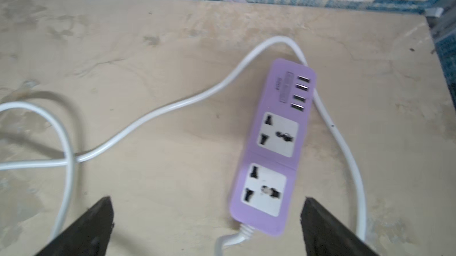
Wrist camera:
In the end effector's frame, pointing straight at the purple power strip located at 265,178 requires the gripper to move down.
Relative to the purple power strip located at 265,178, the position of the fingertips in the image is lower.
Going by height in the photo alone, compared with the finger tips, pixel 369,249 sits lower.
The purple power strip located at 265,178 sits 100 millimetres from the gripper's fingertips.
